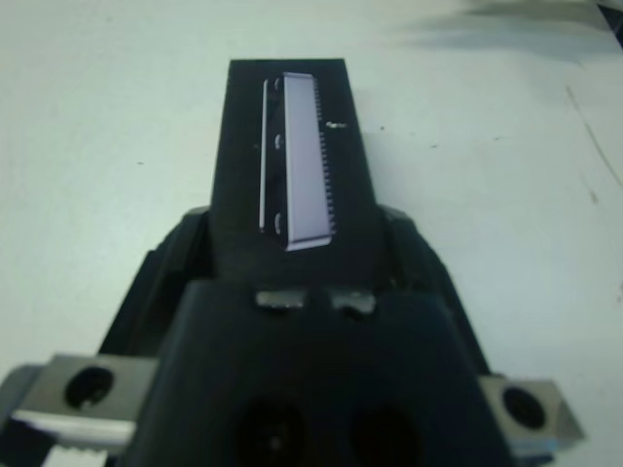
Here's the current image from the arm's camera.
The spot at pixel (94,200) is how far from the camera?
~168 mm

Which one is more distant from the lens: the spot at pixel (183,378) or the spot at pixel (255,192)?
the spot at pixel (255,192)

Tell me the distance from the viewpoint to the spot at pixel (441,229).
~150 mm

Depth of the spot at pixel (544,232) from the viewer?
~146 mm

